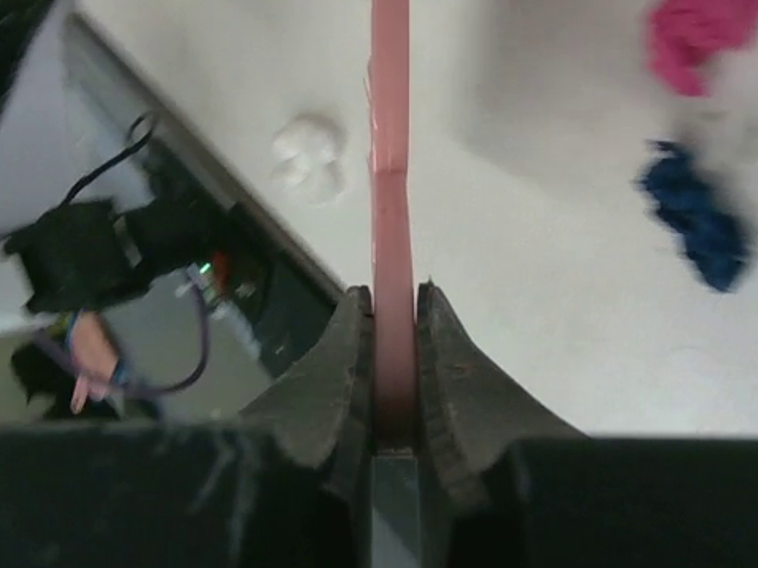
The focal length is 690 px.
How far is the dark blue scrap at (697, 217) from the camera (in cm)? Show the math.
True size ≈ 5.2 cm
Edges: (657, 161), (739, 275)
Size in the image = √((739 - 657)² + (275 - 161)²) = 140 px
Distance from the camera = focal length × true size / size in the image = 690 × 5.2 / 140 = 25.6 cm
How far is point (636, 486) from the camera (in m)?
0.033
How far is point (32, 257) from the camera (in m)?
0.498
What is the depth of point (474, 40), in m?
0.325
